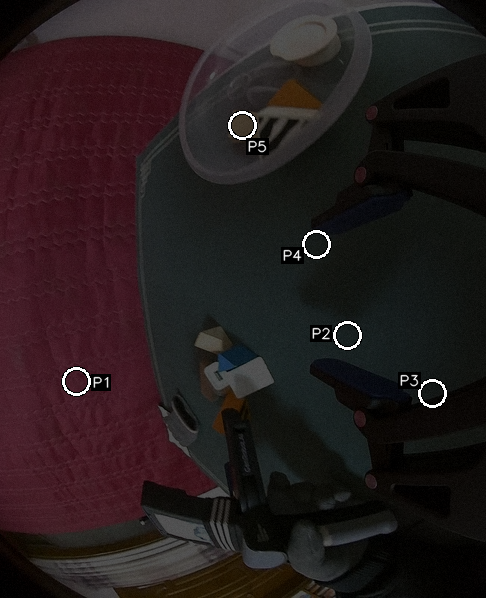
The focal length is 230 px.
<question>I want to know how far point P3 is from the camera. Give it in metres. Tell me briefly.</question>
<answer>Around 0.11 m.</answer>
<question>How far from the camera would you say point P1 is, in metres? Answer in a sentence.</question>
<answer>I'd estimate 0.41 m.</answer>
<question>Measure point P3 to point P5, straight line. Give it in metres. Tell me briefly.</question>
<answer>~0.26 m</answer>
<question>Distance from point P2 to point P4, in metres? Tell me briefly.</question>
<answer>0.07 m or so.</answer>
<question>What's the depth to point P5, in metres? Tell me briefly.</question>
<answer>Close to 0.17 m.</answer>
